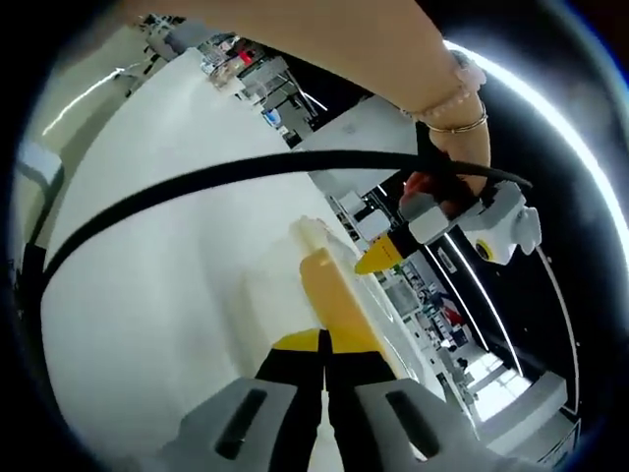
Is it the spot at pixel (167, 329) or the spot at pixel (458, 300) that's closer to the camera? the spot at pixel (167, 329)
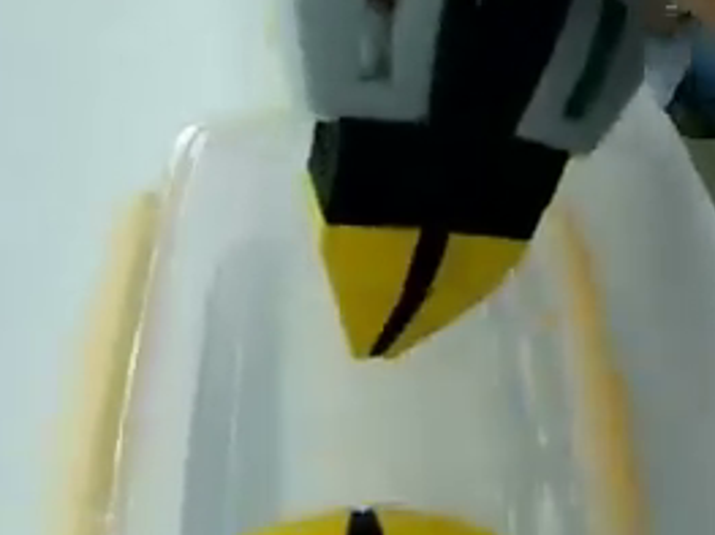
Is it the spot at pixel (275, 180) or the spot at pixel (107, 300) that's closer to the camera? the spot at pixel (107, 300)
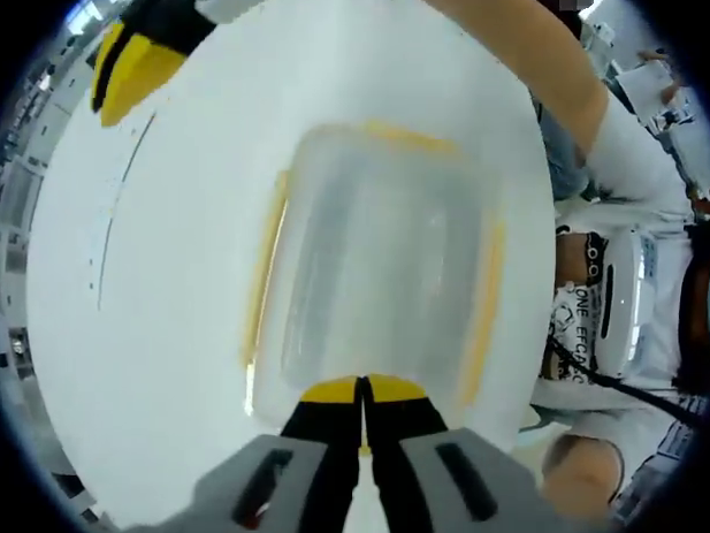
Is it the spot at pixel (261, 261) or the spot at pixel (556, 283) that's closer to the camera? the spot at pixel (261, 261)
